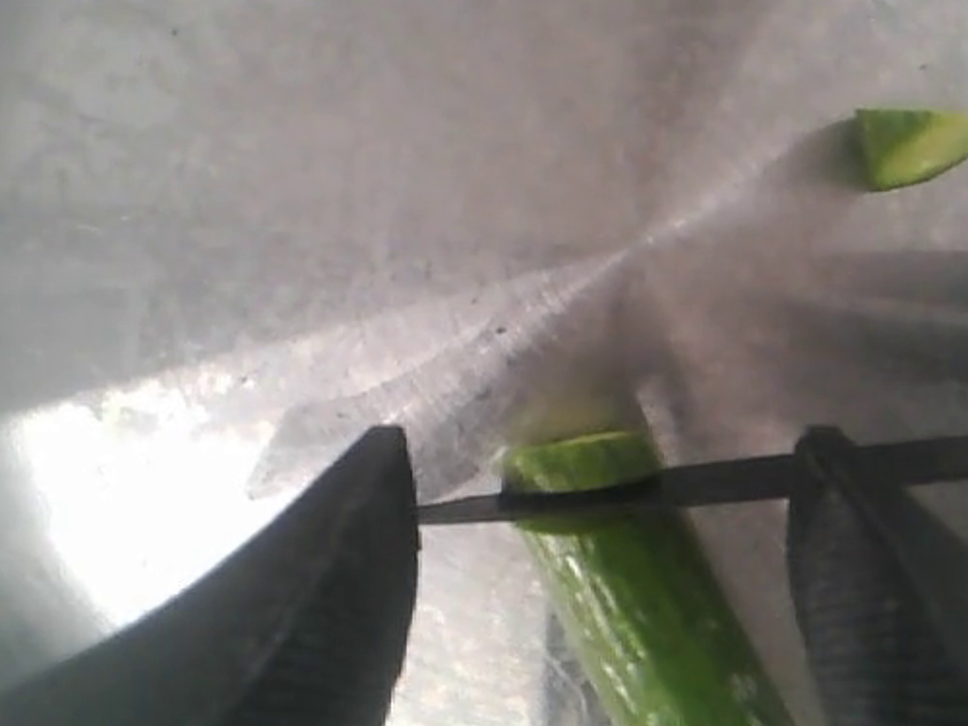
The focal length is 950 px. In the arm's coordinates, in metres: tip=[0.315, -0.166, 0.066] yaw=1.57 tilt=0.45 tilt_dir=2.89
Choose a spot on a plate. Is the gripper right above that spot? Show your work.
Plate: at (364, 113)
Going straight down, the gripper lands at: (579, 457)
Error right in the picture ≈ -0.036 m
Error up in the picture ≈ 0.056 m
Picture right, in the arm's axes = (cos(yaw), sin(yaw)) = (cos(1.57), sin(1.57)) = (0.001, 1.000)
Picture up, in the arm's axes = (-sin(yaw), cos(yaw)) = (-1.000, 0.001)
Move = error right * picture right + error up * picture up = -0.036 * (0.001, 1.000) + 0.056 * (-1.000, 0.001) = (-0.056, -0.036) m
New position = tip + move = (0.315, -0.166) + (-0.056, -0.036) = (0.259, -0.202) m
Length of the move = sqrt((-0.056)^2 + (-0.036)^2) = 0.067 m
Lined up (within 0.02 m)? 0.067 >= 0.02, so no
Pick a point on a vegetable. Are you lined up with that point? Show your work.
Vegetable: at (628, 595)
Going straight down, the gripper lands at: (579, 457)
Error right in the picture ≈ 0.007 m
Error up in the picture ≈ -0.020 m
Picture right, in the arm's axes = (cos(yaw), sin(yaw)) = (cos(1.57), sin(1.57)) = (0.001, 1.000)
Picture up, in the arm's axes = (-sin(yaw), cos(yaw)) = (-1.000, 0.001)
Move = error right * picture right + error up * picture up = 0.007 * (0.001, 1.000) + (-0.020) * (-1.000, 0.001) = (0.020, 0.007) m
New position = tip + move = (0.315, -0.166) + (0.020, 0.007) = (0.335, -0.159) m
Length of the move = sqrt(0.020^2 + 0.007^2) = 0.021 m
Lined up (within 0.02 m)? 0.021 >= 0.02, so no
